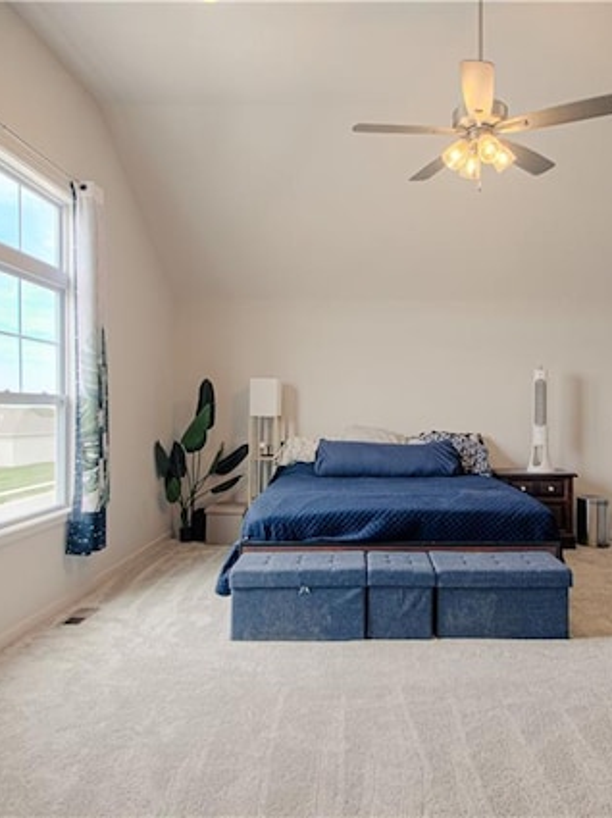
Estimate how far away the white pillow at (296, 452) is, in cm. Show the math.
Edges: (279, 449), (317, 449)
Real size ≈ 33.8 cm
Size in pixels = 317 − 279 = 38 px
Focal length ≈ 570 px
Depth = focal length × real size ÷ size in pixels = 570 × 33.8 ÷ 38 = 507.0 cm
